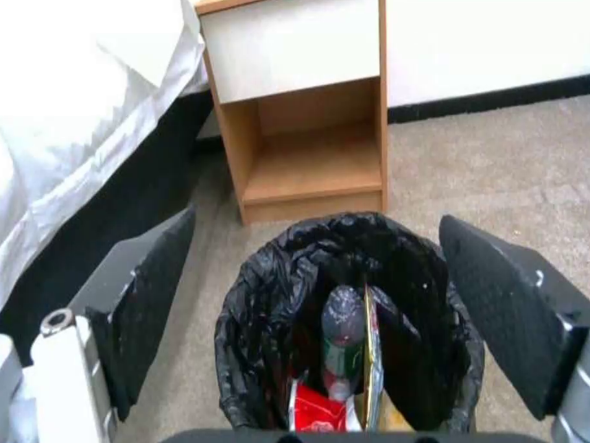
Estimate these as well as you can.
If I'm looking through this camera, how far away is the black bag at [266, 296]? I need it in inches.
Approximately 15.6 in
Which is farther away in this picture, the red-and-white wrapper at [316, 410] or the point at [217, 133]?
The point at [217, 133]
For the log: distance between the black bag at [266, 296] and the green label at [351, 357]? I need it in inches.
Approximately 4.9 in
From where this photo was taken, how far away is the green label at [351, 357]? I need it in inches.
Approximately 16.2 in
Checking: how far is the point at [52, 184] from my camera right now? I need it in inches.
Approximately 13.8 in
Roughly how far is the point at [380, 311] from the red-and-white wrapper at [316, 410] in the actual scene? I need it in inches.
Approximately 5.2 in
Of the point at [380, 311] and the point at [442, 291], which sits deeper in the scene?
The point at [380, 311]
